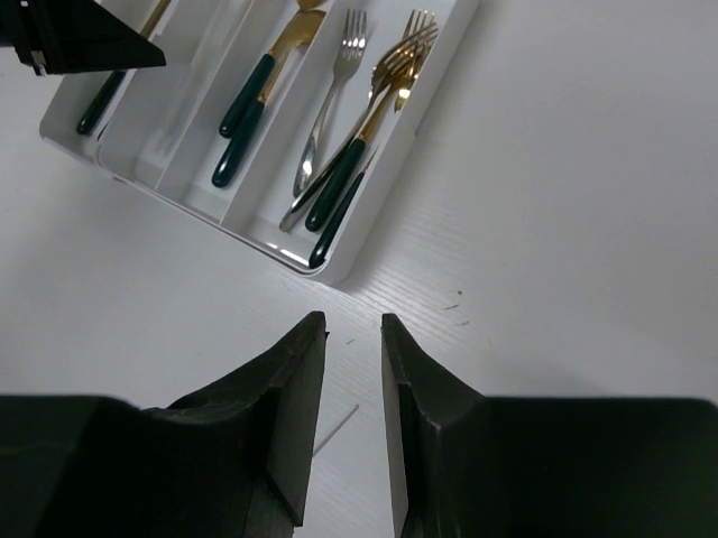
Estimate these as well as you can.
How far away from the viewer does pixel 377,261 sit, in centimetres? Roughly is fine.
33 cm
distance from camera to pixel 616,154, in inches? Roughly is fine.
11 in
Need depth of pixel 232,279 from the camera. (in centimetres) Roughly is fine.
38 cm
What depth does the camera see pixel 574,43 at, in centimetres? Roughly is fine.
31 cm
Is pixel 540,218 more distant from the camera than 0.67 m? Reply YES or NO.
NO
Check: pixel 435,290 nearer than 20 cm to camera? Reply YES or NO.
NO
